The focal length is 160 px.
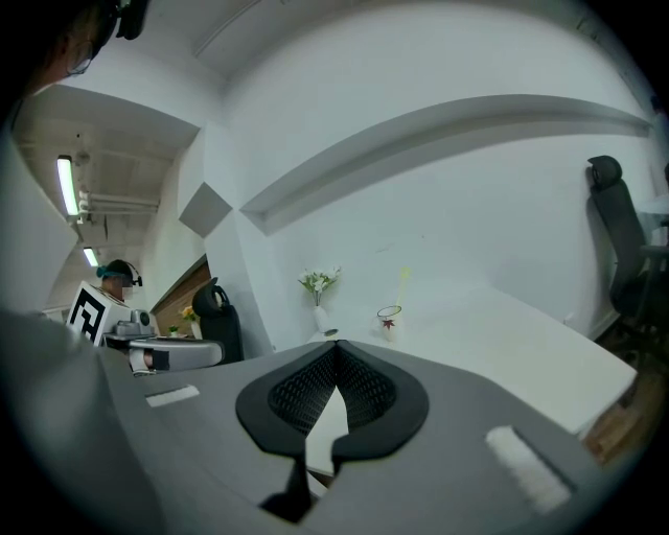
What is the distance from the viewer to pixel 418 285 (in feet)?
1.985

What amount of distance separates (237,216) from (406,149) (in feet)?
2.822

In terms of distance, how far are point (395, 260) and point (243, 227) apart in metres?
0.753

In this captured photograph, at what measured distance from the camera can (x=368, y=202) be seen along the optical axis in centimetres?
65.1

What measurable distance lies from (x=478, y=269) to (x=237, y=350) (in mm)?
995

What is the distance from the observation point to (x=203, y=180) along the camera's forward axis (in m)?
0.570

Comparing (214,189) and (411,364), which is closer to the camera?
(411,364)

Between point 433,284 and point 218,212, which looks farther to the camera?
point 218,212

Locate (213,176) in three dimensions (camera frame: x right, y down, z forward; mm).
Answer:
(-620, -448, 619)

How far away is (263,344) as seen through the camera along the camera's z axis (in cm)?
69.7

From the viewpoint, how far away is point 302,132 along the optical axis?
1.828ft

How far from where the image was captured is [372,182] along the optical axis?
635 mm

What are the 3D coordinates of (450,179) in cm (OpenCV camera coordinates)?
(46.5, -34.8, 51.6)

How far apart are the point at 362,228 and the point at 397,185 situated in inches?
9.40

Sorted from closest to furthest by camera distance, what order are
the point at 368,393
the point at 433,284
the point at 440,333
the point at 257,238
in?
the point at 368,393, the point at 440,333, the point at 433,284, the point at 257,238

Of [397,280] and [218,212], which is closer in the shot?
[397,280]

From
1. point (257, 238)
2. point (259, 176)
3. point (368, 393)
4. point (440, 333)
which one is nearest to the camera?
point (368, 393)

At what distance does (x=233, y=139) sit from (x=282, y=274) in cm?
90.3

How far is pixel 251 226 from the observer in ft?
2.576

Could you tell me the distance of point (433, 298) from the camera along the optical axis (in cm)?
58.5

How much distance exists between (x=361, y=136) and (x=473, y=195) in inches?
19.84

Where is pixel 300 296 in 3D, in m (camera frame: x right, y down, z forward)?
(-0.190, 0.170, 0.820)

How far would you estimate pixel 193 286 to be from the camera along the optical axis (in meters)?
1.344
